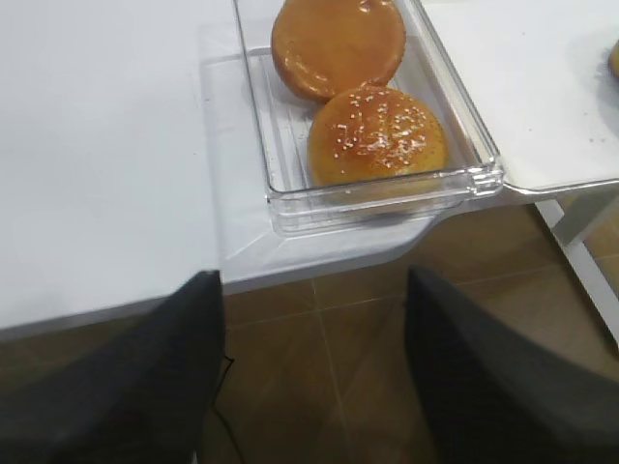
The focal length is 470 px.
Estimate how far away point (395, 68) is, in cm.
34.0
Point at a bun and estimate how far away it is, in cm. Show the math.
Pixel: (332, 45)
Edges: (272, 51), (403, 51)
Apparent size = 403 - 272 = 131 px
True size: about 9.4 cm
Depth = focal length * true size / apparent size = 470 * 9.4 / 131 = 33.7 cm
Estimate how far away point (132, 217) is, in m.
0.299
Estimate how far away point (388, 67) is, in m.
0.337
